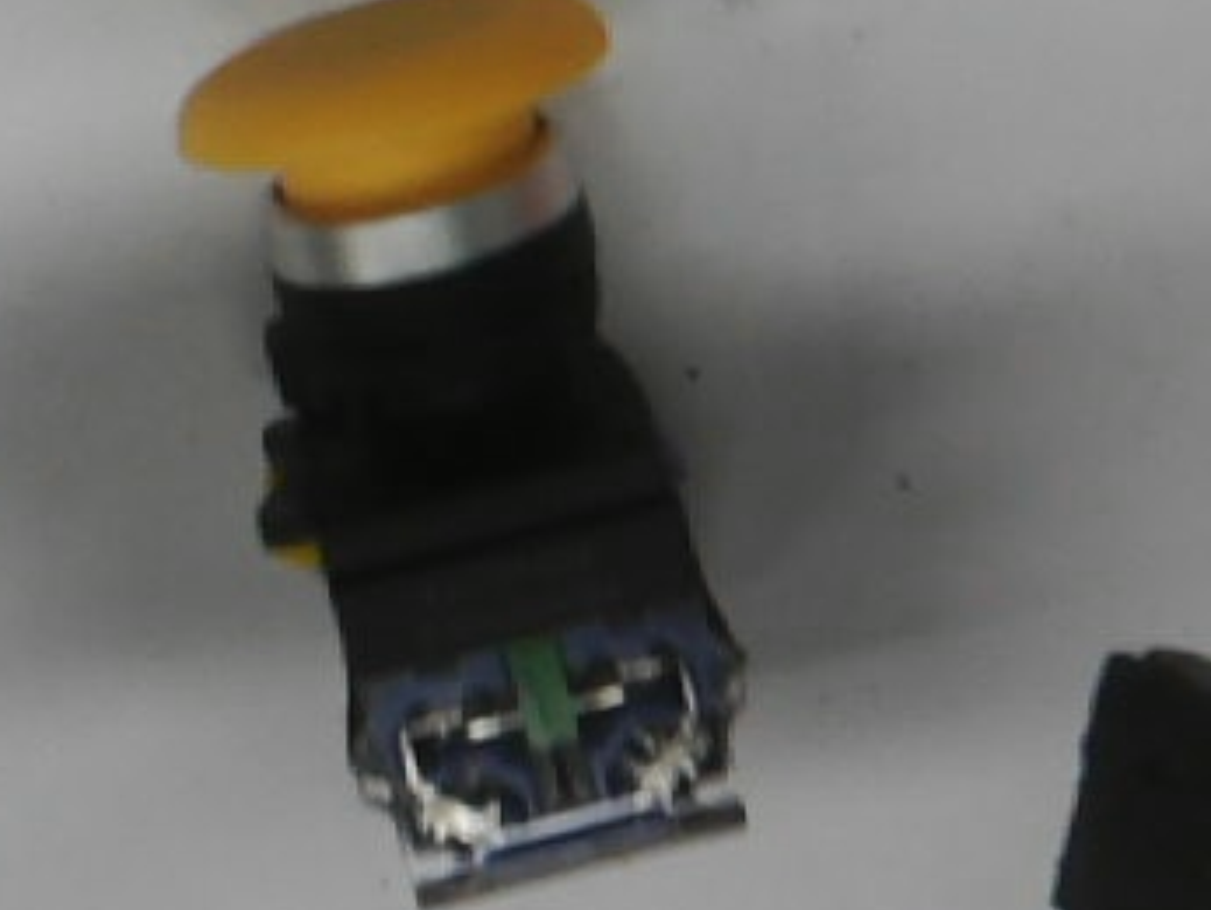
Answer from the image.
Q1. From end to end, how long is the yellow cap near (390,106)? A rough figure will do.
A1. 3 centimetres

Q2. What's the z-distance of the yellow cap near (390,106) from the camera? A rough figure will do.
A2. 13 centimetres

